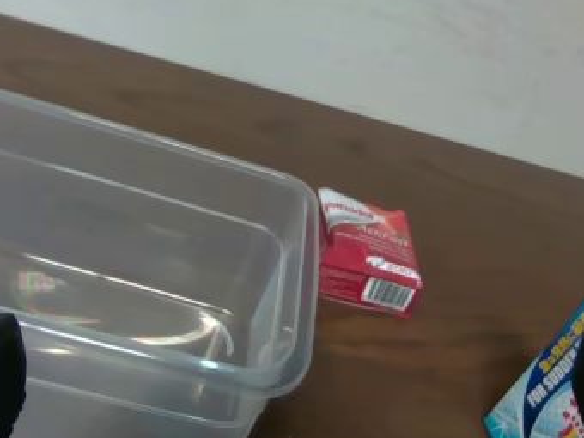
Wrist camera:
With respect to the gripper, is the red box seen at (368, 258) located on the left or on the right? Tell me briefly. Right for the red box seen at (368, 258).
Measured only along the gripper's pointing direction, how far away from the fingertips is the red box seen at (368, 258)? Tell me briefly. Approximately 22.9 cm.
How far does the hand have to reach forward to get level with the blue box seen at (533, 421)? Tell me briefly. About 12.5 cm along the axis.
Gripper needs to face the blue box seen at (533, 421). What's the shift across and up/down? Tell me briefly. Translate 11.6 cm to the right and 16.1 cm down.
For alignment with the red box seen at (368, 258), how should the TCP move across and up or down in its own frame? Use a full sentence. It's 4.4 cm to the right and 13.6 cm down in the gripper's frame.
